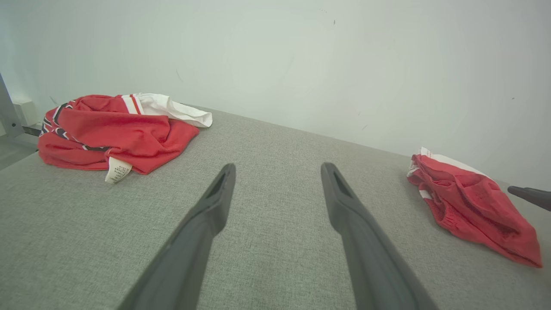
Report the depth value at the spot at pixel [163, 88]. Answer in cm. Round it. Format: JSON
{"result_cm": 65}
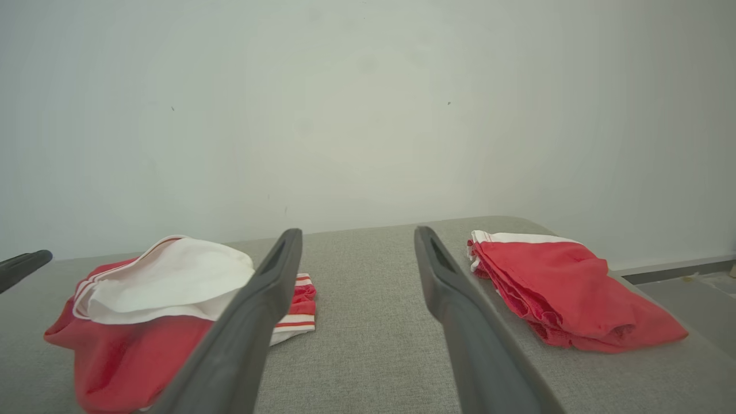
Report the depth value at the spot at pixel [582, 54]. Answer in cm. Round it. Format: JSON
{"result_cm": 57}
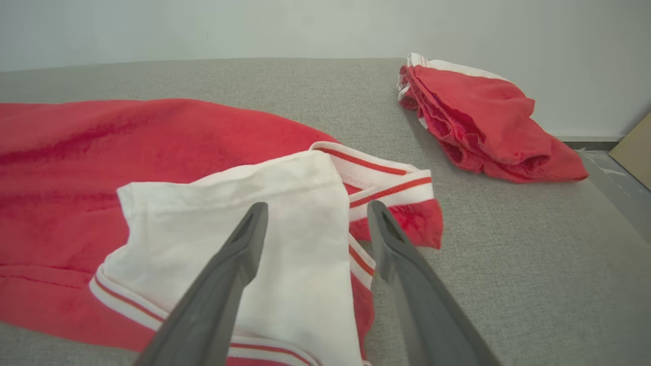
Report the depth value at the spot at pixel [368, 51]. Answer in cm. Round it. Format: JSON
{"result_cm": 56}
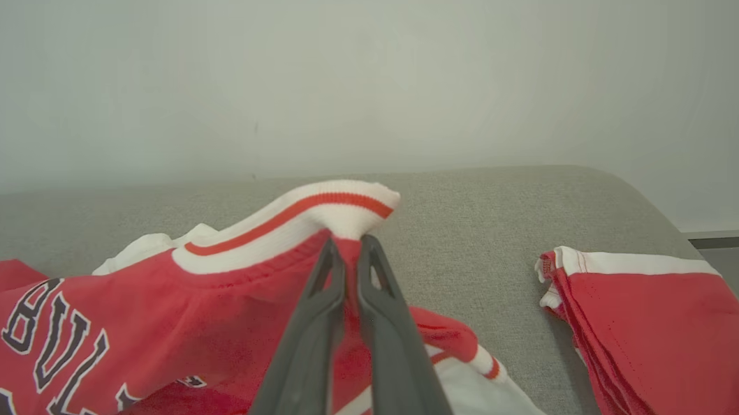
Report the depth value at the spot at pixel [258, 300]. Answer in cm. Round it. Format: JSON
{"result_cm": 14}
